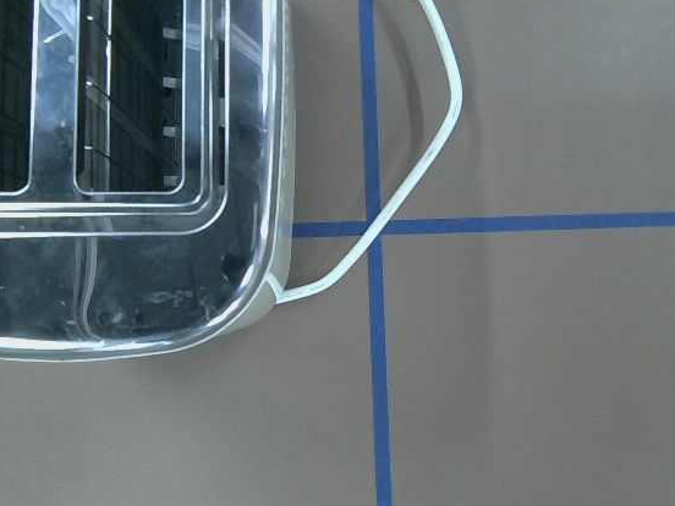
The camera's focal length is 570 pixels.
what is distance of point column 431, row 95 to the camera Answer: Estimated at 390 mm.
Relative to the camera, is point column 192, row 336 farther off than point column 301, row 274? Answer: no
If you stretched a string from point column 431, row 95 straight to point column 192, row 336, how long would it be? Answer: They're about 264 mm apart.
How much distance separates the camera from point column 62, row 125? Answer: Depth: 195 mm.
